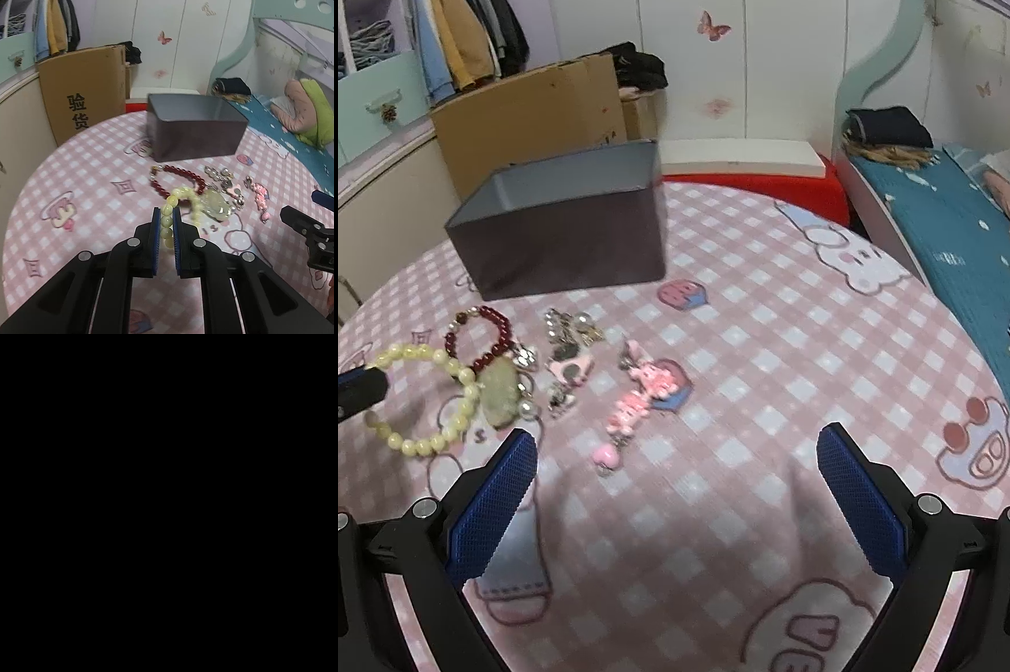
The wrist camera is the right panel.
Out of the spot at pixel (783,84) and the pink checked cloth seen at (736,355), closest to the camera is the pink checked cloth seen at (736,355).
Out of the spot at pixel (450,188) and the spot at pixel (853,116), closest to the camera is the spot at pixel (450,188).
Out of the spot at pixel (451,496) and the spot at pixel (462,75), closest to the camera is the spot at pixel (451,496).
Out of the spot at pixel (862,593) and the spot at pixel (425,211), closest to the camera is the spot at pixel (862,593).
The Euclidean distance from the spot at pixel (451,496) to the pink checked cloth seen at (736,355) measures 0.151m.
